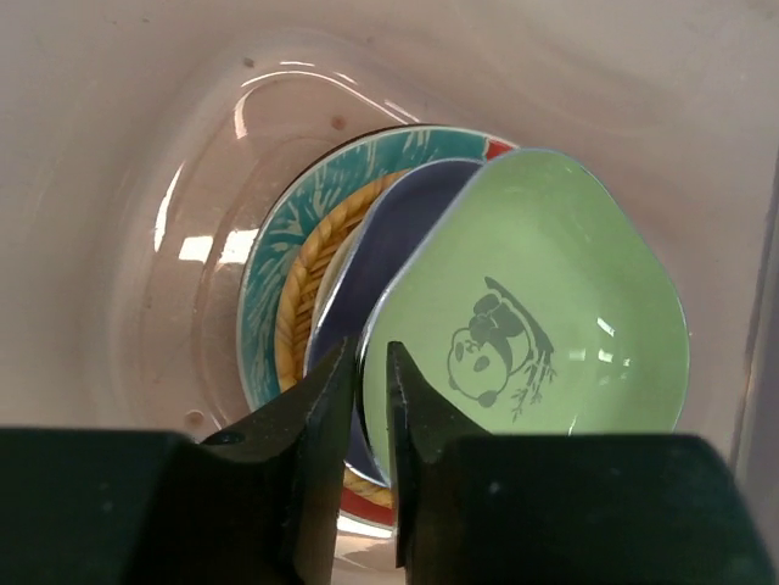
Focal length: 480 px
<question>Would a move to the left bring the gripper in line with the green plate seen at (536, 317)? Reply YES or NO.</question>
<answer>NO</answer>
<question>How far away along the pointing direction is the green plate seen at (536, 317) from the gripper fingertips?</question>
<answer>40 mm</answer>
